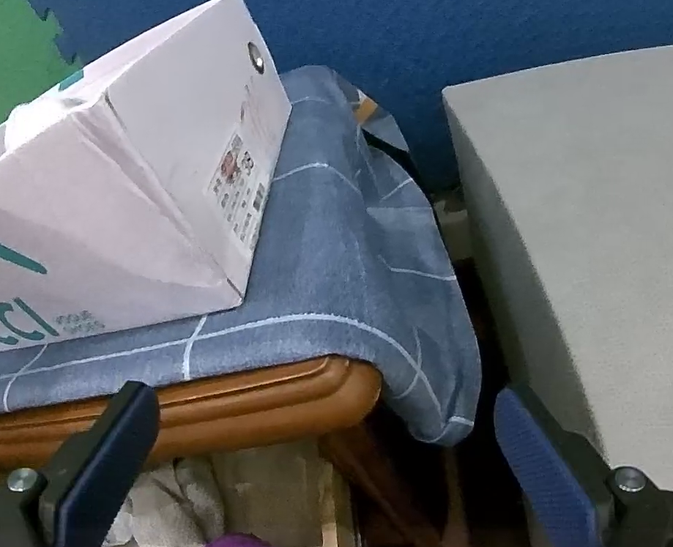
Depth-wise, which is further back, the spot at (663, 365) or the spot at (70, 384)?
The spot at (70, 384)

Depth-wise, which is further back, the spot at (342, 228) or the spot at (370, 382)?
The spot at (342, 228)

Depth-wise, which is further back, the spot at (344, 368) or the spot at (556, 395)?
The spot at (556, 395)

Guess how far the spot at (31, 408) is from the lens. (in centimeters)
19.6 centimeters

